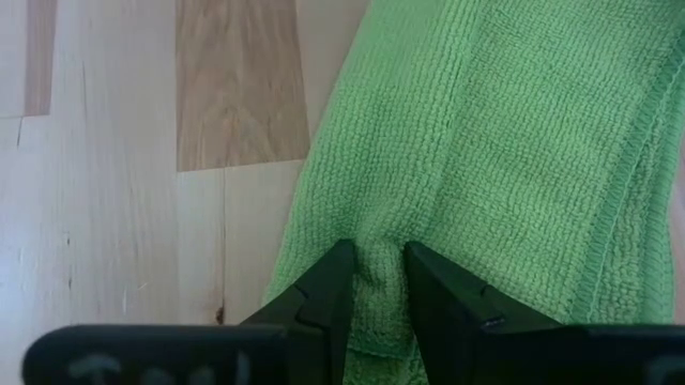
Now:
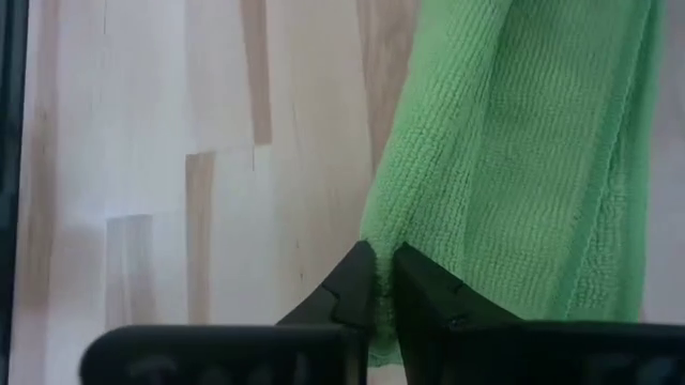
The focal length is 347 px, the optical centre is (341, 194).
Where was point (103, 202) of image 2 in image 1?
out of view
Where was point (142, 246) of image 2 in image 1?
out of view
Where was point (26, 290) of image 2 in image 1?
out of view
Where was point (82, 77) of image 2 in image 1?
out of view
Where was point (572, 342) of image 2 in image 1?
on the gripper
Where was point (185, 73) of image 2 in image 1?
out of view
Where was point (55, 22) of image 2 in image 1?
out of view
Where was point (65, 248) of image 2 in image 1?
out of view
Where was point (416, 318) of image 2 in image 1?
on the gripper
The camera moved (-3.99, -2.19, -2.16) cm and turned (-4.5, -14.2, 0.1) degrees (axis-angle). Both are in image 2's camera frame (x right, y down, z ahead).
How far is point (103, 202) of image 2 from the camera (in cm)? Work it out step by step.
Match in image 1: out of view, so can't triangulate
Depth ≈ 16.8 cm
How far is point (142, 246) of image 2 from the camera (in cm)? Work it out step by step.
Match in image 1: out of view, so can't triangulate
Depth ≈ 16.0 cm
